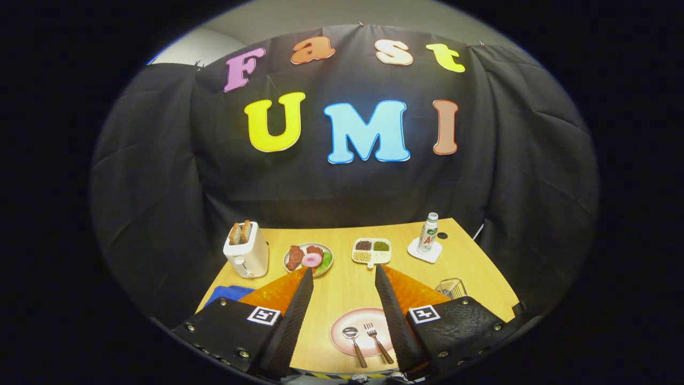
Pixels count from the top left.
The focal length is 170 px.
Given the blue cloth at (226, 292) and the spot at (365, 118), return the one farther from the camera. The spot at (365, 118).
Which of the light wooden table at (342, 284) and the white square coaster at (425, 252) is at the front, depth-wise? The light wooden table.
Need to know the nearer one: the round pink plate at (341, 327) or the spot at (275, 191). The round pink plate at (341, 327).
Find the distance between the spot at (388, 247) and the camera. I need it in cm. 67.1 centimeters.
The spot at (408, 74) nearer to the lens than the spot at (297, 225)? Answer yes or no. Yes.
